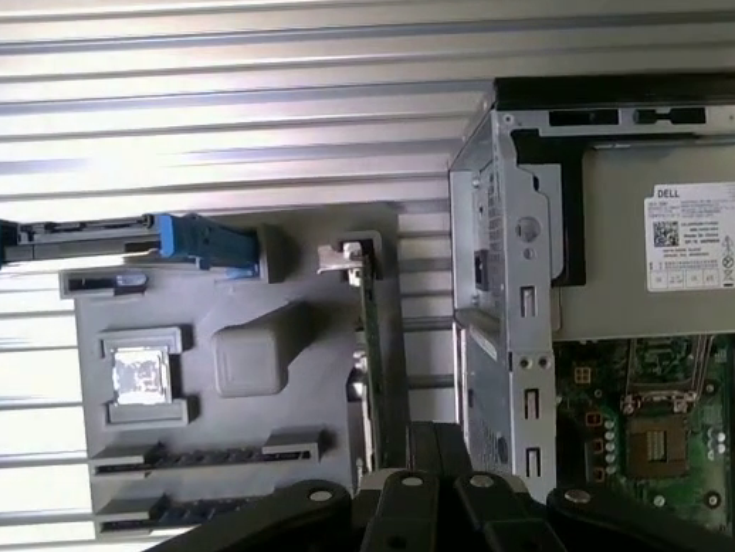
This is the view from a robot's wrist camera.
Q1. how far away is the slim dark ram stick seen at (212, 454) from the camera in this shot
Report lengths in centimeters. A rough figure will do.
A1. 37 cm.

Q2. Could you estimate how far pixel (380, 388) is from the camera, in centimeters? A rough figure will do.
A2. 34 cm.

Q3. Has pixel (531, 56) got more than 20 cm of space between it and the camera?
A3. Yes.

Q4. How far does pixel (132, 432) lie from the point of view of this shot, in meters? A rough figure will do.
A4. 0.38 m.

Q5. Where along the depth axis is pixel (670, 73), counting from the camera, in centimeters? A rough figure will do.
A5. 36 cm.

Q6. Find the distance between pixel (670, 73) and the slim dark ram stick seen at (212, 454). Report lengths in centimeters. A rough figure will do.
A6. 40 cm.

